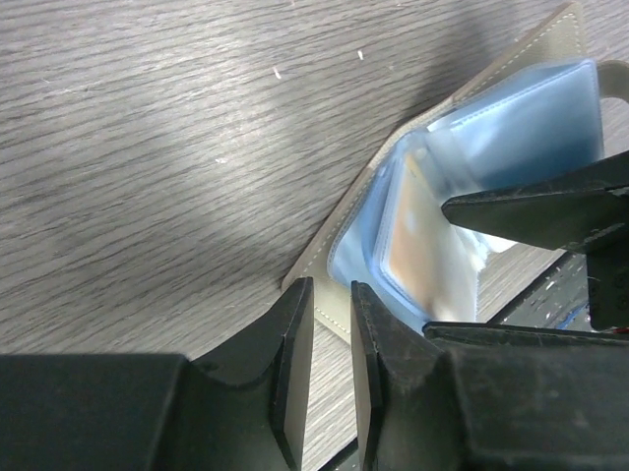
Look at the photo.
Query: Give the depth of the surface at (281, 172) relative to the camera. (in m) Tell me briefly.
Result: Looking through the camera, the surface at (281, 172) is about 0.143 metres away.
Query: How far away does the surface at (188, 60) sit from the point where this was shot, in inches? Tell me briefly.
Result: The depth of the surface at (188, 60) is 4.6 inches.
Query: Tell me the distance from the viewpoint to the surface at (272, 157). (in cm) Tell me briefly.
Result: The estimated depth of the surface at (272, 157) from the camera is 14.0 centimetres.
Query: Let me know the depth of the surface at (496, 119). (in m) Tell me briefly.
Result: The surface at (496, 119) sits 0.156 metres from the camera.
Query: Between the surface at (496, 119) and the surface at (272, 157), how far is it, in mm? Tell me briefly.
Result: The distance of the surface at (272, 157) from the surface at (496, 119) is about 86 millimetres.
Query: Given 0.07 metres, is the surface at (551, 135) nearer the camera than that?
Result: No.
